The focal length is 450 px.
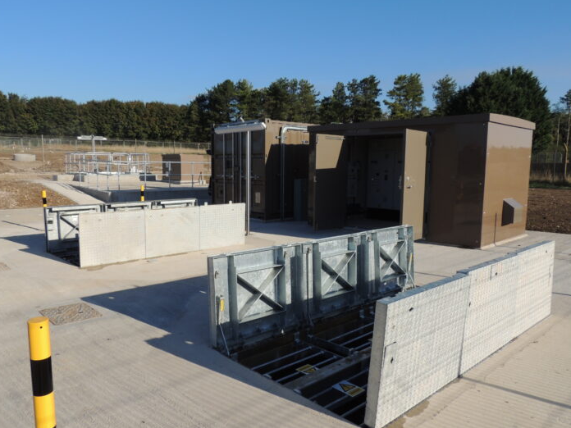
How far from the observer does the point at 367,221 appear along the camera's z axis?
14.3 metres

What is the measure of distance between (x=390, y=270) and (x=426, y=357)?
125 inches

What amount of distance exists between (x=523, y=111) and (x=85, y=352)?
1709 inches

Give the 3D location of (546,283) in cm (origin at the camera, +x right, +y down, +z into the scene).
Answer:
(344, 91, 591)

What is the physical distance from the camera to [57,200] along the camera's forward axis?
18.6 meters

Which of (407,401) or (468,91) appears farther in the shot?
(468,91)

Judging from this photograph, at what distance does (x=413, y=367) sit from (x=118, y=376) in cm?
264

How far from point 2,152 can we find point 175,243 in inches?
1714

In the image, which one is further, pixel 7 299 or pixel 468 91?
pixel 468 91

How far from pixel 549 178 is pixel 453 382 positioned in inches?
1406

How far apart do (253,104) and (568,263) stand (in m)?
53.6

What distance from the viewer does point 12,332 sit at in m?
5.10

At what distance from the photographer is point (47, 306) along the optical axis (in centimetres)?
603

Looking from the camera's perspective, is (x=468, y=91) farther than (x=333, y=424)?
Yes

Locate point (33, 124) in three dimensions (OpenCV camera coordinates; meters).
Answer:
(-39.26, -13.97, 69.12)

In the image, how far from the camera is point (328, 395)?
427 centimetres

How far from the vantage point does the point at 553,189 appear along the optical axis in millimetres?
29615

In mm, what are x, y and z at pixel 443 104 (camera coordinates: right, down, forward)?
(18730, -12992, 53390)

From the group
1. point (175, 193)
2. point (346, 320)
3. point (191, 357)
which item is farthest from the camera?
point (175, 193)

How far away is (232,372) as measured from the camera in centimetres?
422

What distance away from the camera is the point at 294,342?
5.28 meters

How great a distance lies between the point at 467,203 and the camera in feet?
35.4

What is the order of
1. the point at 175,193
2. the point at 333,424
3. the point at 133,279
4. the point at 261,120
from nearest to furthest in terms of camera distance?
the point at 333,424 < the point at 133,279 < the point at 261,120 < the point at 175,193
